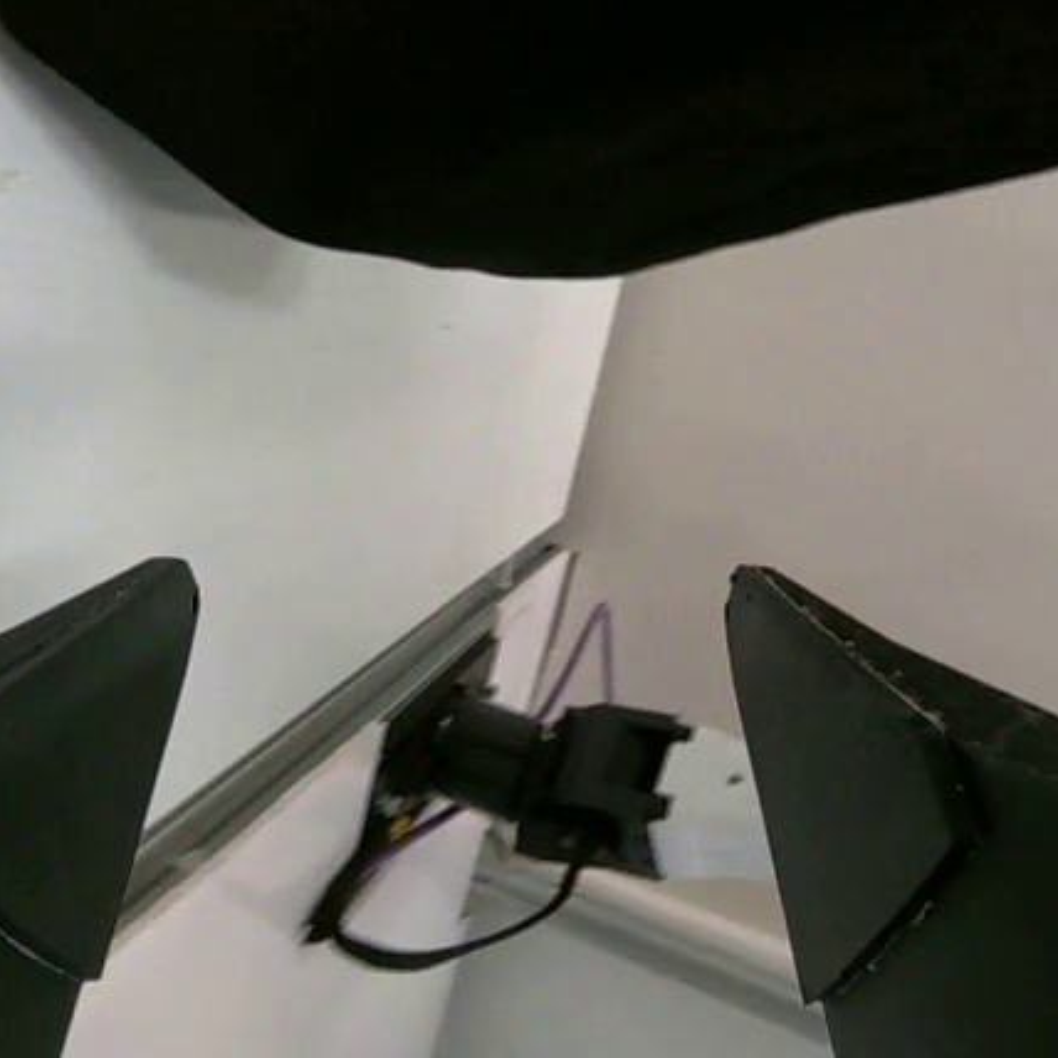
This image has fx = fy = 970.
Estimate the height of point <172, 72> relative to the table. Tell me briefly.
It's 2.7 cm up.
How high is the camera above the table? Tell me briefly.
It's 14.3 cm up.
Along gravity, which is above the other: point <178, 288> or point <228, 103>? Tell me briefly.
Point <228, 103> is higher.
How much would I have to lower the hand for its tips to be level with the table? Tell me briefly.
I'd estimate 10.3 cm.
